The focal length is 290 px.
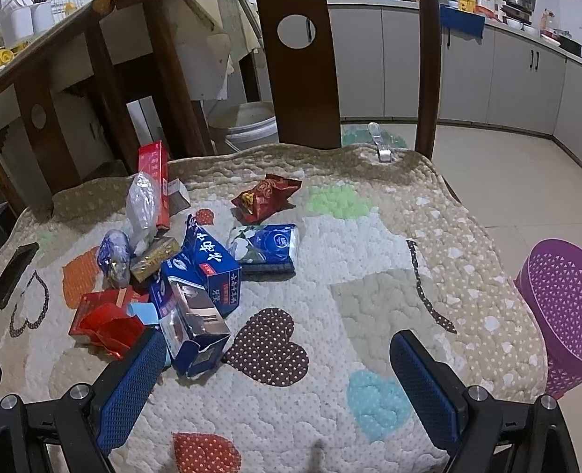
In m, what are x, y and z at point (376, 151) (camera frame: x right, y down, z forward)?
(0.144, -0.143, 0.457)

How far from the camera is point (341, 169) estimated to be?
43.1 centimetres

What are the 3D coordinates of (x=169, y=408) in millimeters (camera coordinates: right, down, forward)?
(-101, 144, 196)

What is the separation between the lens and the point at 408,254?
0.29 meters

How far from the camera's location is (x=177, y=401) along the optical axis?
0.656 ft

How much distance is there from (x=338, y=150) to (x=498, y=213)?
36.65 inches

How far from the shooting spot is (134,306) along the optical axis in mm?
227

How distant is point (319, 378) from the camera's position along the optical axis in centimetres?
20.8

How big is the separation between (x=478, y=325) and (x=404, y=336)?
0.18 meters

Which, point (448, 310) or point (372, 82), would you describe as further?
point (372, 82)

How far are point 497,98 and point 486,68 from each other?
9.05 inches

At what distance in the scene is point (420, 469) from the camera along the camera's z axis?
0.521ft

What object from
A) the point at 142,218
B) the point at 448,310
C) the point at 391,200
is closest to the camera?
the point at 448,310

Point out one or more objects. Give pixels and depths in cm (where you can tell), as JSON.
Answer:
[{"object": "purple basket", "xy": [573, 316]}, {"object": "blue box", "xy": [194, 334], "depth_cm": 18.7}]

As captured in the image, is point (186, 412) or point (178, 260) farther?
point (178, 260)

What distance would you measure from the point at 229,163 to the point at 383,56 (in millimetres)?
1375

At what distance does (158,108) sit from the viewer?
0.39 metres

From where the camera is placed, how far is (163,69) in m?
0.32
